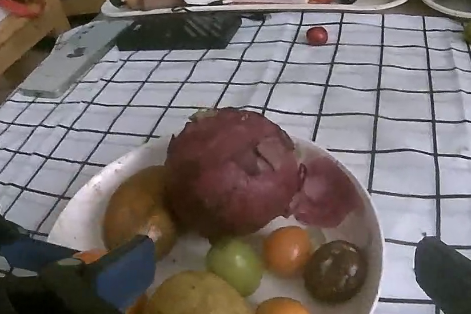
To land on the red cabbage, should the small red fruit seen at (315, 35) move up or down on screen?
Down.
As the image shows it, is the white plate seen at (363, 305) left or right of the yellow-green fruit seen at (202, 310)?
Right.
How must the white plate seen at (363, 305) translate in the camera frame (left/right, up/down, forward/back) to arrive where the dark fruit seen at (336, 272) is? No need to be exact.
12mm to the left / 13mm up / 14mm forward.
